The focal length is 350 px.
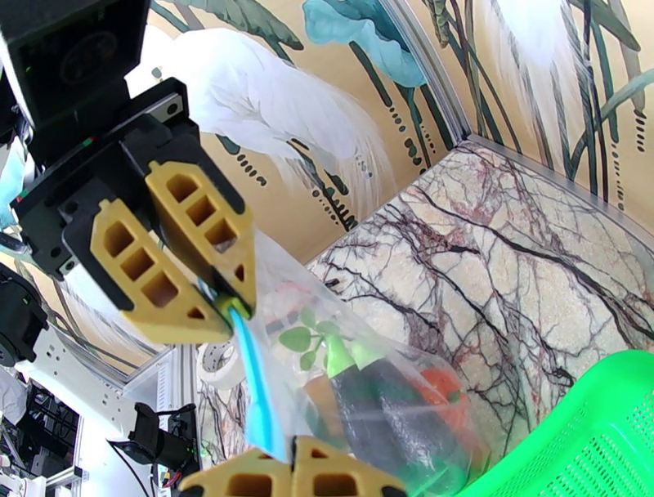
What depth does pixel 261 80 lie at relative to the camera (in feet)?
1.564

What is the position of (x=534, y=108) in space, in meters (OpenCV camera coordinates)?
(0.325, -0.206, 0.365)

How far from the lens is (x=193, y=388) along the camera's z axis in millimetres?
557

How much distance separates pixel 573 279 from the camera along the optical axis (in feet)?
0.965

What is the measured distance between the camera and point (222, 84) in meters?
0.463

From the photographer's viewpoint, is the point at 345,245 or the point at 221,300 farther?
the point at 345,245

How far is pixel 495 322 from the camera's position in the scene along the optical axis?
33.9 cm

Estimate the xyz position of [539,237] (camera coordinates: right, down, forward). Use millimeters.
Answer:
(294, -20, 351)

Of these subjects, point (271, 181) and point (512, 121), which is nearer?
point (512, 121)

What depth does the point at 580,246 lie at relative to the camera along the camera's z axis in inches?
11.91

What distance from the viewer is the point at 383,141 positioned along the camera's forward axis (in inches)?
23.05

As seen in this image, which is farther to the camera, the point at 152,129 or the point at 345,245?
the point at 345,245

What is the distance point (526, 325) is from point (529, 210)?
164 millimetres

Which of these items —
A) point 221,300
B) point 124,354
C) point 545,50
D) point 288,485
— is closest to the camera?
point 288,485

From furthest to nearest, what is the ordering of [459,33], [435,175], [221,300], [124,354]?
[124,354], [435,175], [459,33], [221,300]

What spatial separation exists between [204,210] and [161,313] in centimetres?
4.3

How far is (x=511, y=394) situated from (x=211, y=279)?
32.0cm

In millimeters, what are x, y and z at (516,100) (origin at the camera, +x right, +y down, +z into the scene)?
(311, -226, 390)

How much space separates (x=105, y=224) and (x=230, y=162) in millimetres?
446

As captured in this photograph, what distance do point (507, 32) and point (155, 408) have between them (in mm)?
863

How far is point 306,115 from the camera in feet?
1.727

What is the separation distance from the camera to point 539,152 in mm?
415

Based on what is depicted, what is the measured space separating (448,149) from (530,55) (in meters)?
0.321
